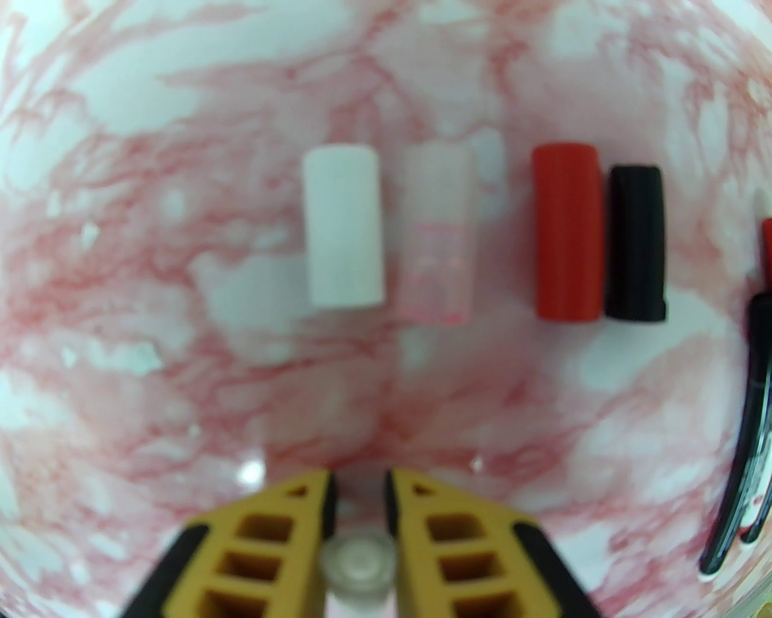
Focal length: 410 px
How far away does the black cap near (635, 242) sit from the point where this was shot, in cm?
That's 7.5 cm.
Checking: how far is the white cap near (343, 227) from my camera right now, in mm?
Somewhere near 76 mm.
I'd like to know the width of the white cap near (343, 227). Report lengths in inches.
About 0.6 in across.
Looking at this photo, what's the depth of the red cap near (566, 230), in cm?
7.5 cm or so.
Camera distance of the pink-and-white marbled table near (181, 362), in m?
About 0.092 m from the camera.
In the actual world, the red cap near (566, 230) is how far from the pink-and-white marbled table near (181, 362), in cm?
They're about 9.4 cm apart.
